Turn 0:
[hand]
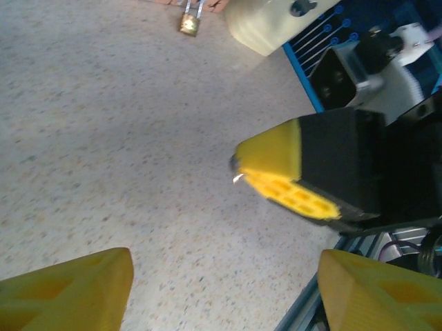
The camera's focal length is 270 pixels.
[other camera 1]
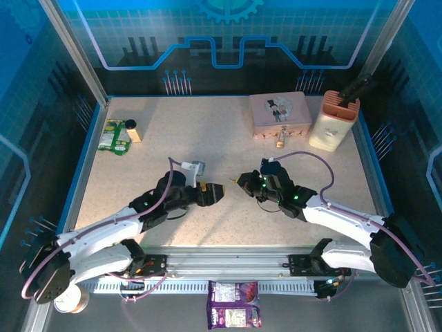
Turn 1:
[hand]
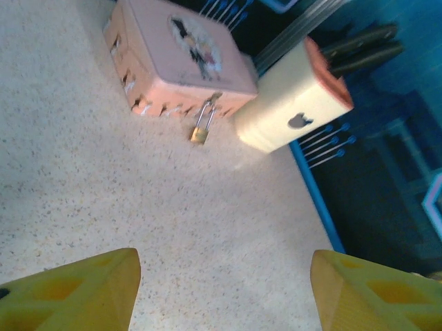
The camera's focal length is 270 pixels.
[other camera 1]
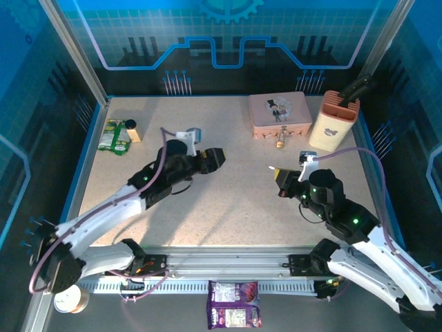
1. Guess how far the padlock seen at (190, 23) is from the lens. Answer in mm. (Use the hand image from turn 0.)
393
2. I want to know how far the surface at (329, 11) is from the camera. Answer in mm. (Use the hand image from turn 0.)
633
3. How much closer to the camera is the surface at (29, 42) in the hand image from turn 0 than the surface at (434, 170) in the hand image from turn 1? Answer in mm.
318
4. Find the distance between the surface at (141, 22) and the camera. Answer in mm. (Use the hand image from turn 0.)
350
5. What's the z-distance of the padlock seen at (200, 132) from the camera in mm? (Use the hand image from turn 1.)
470
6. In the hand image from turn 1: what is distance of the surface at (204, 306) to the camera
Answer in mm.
356
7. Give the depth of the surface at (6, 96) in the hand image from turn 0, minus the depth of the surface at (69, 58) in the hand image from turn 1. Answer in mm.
-167
